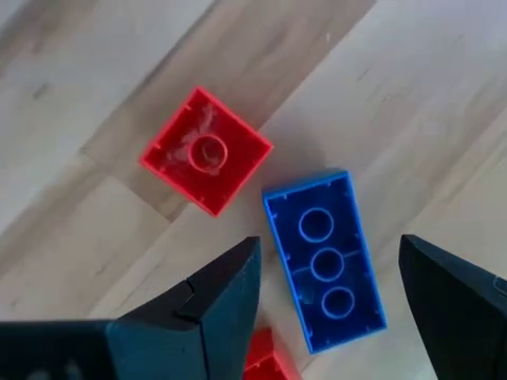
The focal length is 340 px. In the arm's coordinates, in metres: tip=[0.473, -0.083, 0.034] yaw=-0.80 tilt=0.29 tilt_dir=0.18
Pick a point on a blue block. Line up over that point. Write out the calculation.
Blue block: pixel (324, 259)
Going straight down, the gripper lands at: (321, 233)
Offset right in the picture ≈ 0.002 m
Offset up in the picture ≈ -0.011 m
Picture right, in the arm's axes = (cos(yaw), sin(yaw)) = (cos(-0.80), sin(-0.80)) = (0.697, -0.717)
Picture up, in the arm's axes = (-sin(yaw), cos(yaw)) = (0.717, 0.697)
Move = offset right × picture right + offset up × picture up = 0.002 × (0.697, -0.717) + (-0.011) × (0.717, 0.697) = (-0.006, -0.009) m
New position = tip + move = (0.473, -0.083) + (-0.006, -0.009) = (0.467, -0.092) m
Length of the move = √((-0.006)² + (-0.009)²) = 0.011 m
Lined up already (within 0.02 m)? 0.011 < 0.02, so yes
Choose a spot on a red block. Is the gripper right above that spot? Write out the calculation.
Red block: pixel (205, 150)
Going straight down, the gripper lands at: (321, 233)
Offset right in the picture ≈ -0.041 m
Offset up in the picture ≈ 0.032 m
Picture right, in the arm's axes = (cos(yaw), sin(yaw)) = (cos(-0.80), sin(-0.80)) = (0.697, -0.717)
Picture up, in the arm's axes = (-sin(yaw), cos(yaw)) = (0.717, 0.697)
Move = offset right × picture right + offset up × picture up = -0.041 × (0.697, -0.717) + 0.032 × (0.717, 0.697) = (-0.006, 0.052) m
New position = tip + move = (0.473, -0.083) + (-0.006, 0.052) = (0.467, -0.031) m
Length of the move = √((-0.006)² + 0.052²) = 0.052 m
Lined up (within 0.02 m)? 0.052 ≥ 0.02, so no
